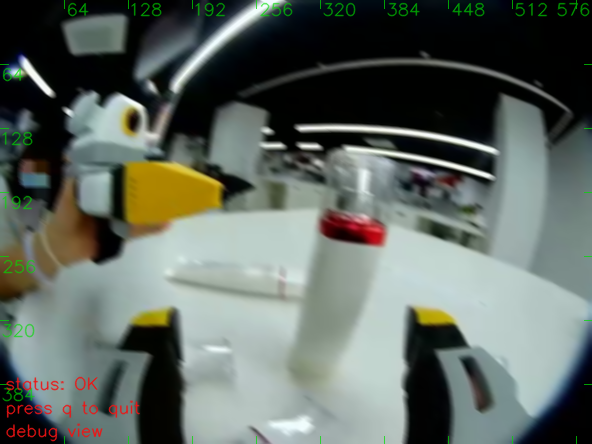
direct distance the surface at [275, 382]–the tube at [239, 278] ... 0.4 feet
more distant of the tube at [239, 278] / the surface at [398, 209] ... The surface at [398, 209]
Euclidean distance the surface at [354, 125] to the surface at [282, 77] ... 6.7 feet
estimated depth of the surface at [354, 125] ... 13.6 feet
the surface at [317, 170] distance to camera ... 14.4 feet
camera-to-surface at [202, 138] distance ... 14.0 feet
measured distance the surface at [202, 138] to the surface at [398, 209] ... 14.8 feet
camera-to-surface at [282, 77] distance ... 9.5 feet
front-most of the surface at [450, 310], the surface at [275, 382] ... The surface at [275, 382]
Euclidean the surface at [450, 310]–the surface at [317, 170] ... 14.3 feet
